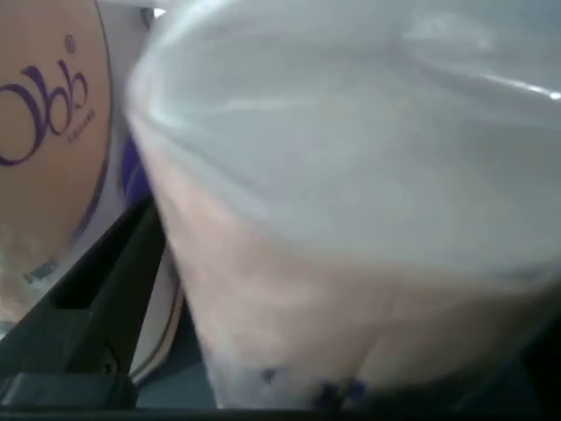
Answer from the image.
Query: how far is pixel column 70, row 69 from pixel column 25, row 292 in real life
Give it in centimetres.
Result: 7.4 centimetres
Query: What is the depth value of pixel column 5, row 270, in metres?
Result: 0.121 metres
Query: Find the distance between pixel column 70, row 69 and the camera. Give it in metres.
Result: 0.122 metres
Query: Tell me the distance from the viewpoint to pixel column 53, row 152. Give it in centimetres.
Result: 12.2 centimetres
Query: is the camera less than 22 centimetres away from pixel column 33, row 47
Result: yes
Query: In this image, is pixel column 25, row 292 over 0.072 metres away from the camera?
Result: yes
